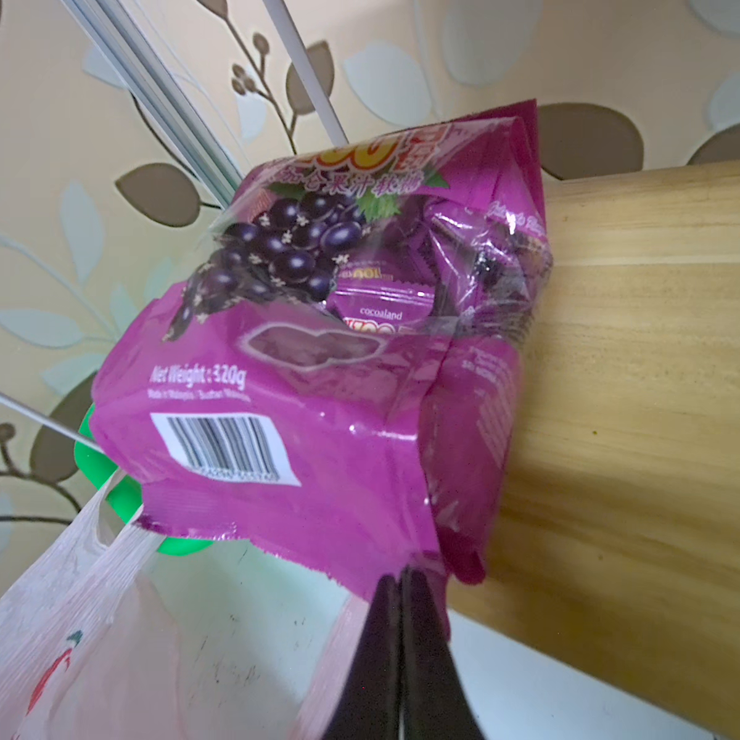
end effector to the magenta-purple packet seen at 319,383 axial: 3 cm
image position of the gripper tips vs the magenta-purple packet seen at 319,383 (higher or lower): lower
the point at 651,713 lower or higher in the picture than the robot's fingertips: lower
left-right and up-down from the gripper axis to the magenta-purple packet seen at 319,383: left: 2 cm, up: 4 cm
